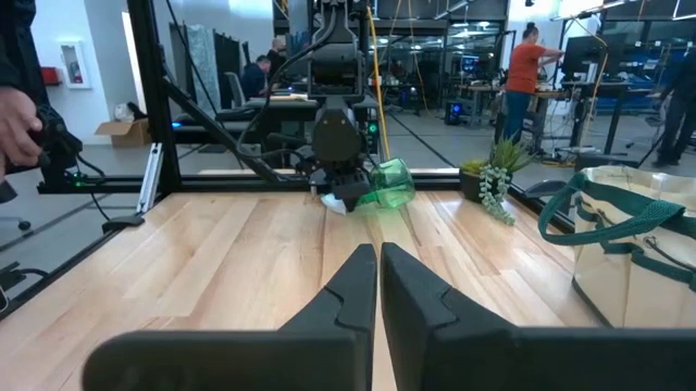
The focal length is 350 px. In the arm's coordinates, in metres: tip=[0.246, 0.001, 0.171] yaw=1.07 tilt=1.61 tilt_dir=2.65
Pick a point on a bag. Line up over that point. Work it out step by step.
Bag: pixel (632, 239)
Spot straight below the gripper: below the image
Offset right in the image ≈ 0.232 m
Offset up in the image ≈ 0.172 m
Image right, in the arm's axes = (cos(yaw), sin(yaw)) = (cos(1.07), sin(1.07)) = (0.480, 0.877)
Image up, in the arm's axes = (-sin(yaw), cos(yaw)) = (-0.877, 0.480)
Move = offset right * image right + offset up * image up = 0.232 * (0.480, 0.877) + 0.172 * (-0.877, 0.480) = (-0.039, 0.286) m
Goal = tip + move = (0.246, 0.001) + (-0.039, 0.286) = (0.207, 0.287) m
Distance to move = sqrt((-0.039)^2 + 0.286^2) = 0.289 m
Lined up before moving (within 0.02 m)? 0.289 >= 0.02, so no
